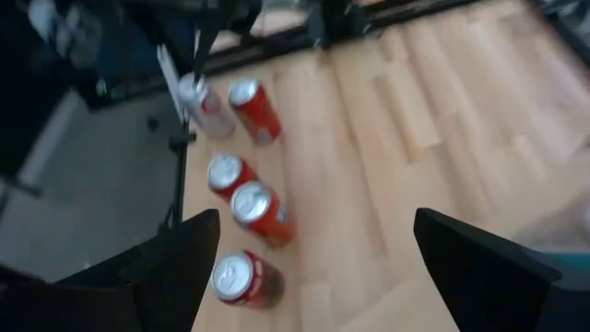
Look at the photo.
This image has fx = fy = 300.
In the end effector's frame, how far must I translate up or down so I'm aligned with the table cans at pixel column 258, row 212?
12.8 cm down
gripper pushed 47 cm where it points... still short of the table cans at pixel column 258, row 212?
nope
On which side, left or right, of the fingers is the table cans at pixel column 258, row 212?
left
